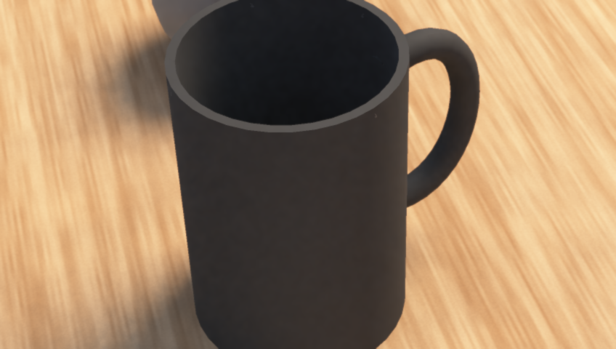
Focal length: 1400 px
Input: Using depth, how far is the spot at pixel 353,242 from the spot at pixel 584,337? Use cm.
Output: 9 cm.
Input: How far is the mug at 304,190 located from the spot at pixel 419,216? Use cm.
Output: 11 cm.
Input: distance camera the mug at 304,190
Use cm.
Output: 39 cm.
Input: What distance separates the spot at pixel 419,216 from the camera? Use cm.
Output: 50 cm.
